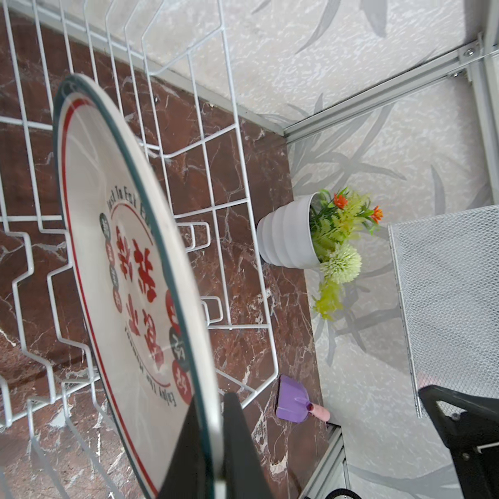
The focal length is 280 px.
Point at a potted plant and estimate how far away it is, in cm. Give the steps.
Pixel: (338, 215)
Endpoints: (290, 202), (359, 271)
Size in pixels = √((359 − 290)² + (271 − 202)²) = 98 px
Real size ≈ 15.1 cm
Depth = focal length × real size ÷ size in pixels = 280 × 15.1 ÷ 98 = 43.1 cm
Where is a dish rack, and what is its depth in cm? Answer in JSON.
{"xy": [72, 385], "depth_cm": 27.1}
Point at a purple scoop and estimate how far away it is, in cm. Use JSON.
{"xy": [294, 399], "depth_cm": 54.1}
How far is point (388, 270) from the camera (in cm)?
63.7
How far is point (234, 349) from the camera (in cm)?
46.0
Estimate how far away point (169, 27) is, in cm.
37.6
